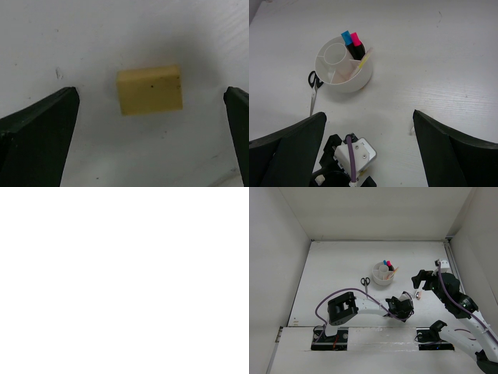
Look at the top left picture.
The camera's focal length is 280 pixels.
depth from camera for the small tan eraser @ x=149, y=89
0.14 m
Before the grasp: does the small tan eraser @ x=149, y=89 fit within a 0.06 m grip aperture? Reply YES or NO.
YES
